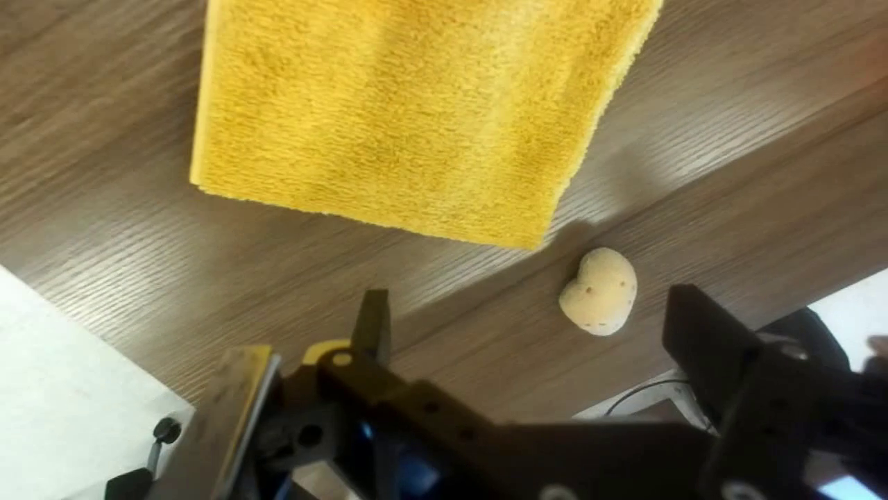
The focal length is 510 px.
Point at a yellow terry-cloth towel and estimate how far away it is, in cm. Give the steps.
Pixel: (399, 113)
Edge pixels: (197, 123), (595, 123)
Apparent size = 595 − 197 = 398 px
True size ≈ 19.2 cm
Depth = focal length × true size ÷ apparent size = 510 × 19.2 ÷ 398 = 24.6 cm
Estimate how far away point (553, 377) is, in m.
0.375
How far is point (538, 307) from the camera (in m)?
0.335
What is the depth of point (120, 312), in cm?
28.1
